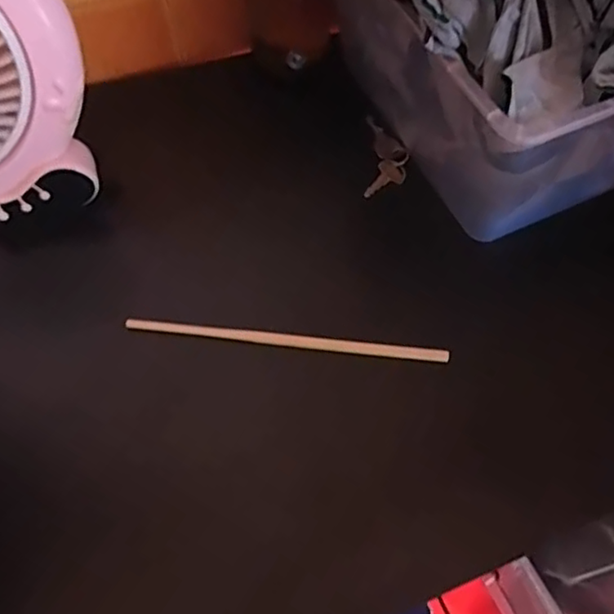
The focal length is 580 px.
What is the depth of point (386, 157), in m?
0.497
